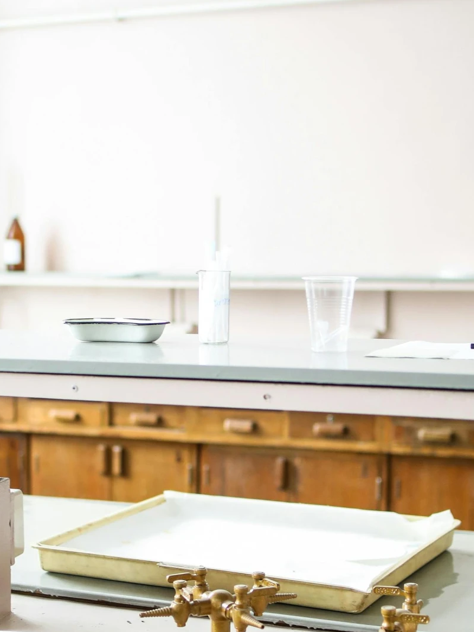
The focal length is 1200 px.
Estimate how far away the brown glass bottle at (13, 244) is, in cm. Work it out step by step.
Edges: (15, 217), (16, 271)
Actual size ≈ 21.0 cm
Size in pixels = sqrt((16 - 15)^2 + (271 - 217)^2) = 54 px
Depth = focal length * actual size / size in pixels = 1200 * 21.0 / 54 = 466.7 cm
